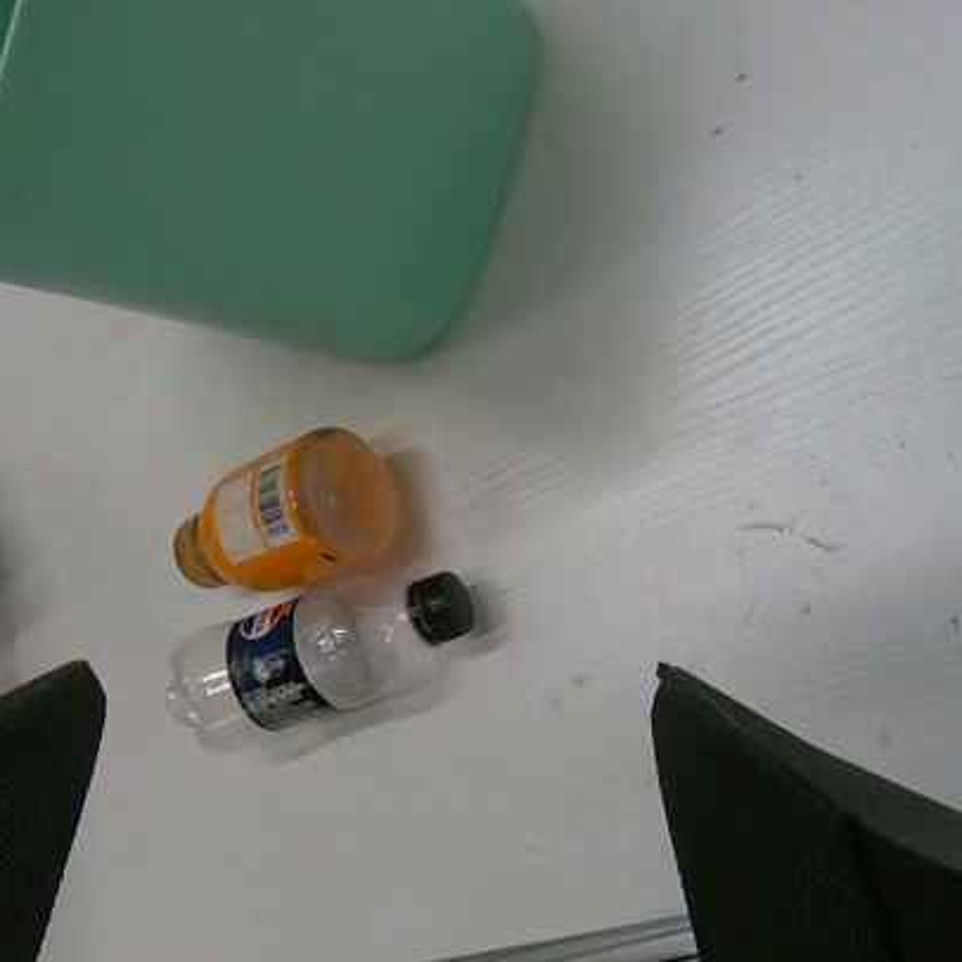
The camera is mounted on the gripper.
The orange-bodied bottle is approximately 58 millimeters in width.
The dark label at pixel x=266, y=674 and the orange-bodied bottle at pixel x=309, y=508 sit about 82 millimeters from each other.
